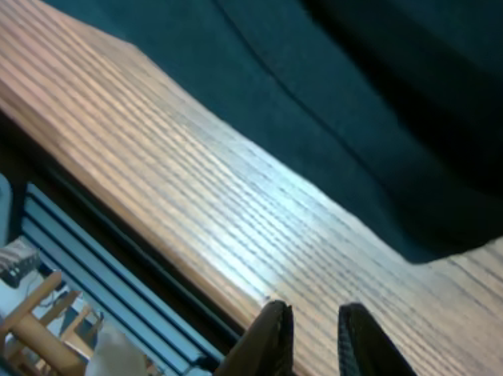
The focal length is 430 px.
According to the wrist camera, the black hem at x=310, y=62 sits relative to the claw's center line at 4 centimetres up.
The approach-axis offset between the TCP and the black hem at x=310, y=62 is 7 centimetres.
